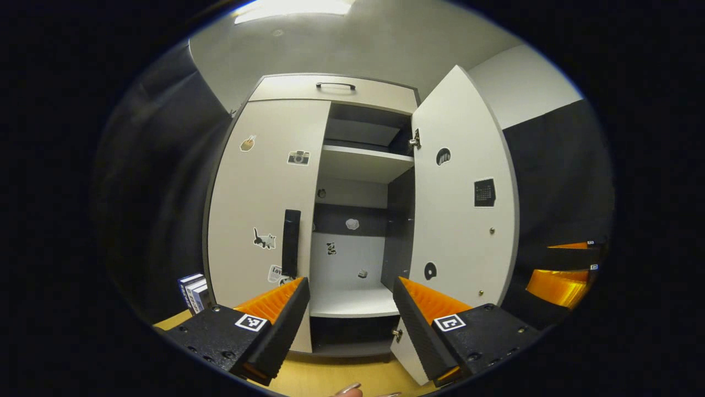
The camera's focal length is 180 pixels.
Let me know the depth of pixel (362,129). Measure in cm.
Roughly 56.7cm.
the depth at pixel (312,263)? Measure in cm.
Roughly 63.2cm.
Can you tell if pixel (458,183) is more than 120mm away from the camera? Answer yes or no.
Yes.
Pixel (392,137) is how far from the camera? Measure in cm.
Roughly 60.3cm.
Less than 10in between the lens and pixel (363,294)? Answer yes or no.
No.
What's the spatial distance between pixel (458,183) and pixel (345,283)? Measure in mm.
Roughly 595mm.
